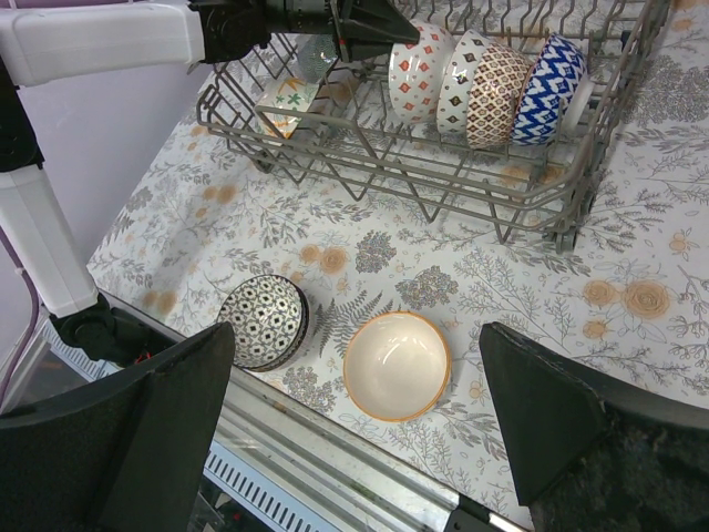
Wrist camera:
Let's figure out how wide the cream bowl @ (x=397, y=357) is.
11.2 cm or so.
I'd like to know which is nearer the camera: the dish rack or the black-and-white bowl @ (x=264, y=310).
It's the black-and-white bowl.
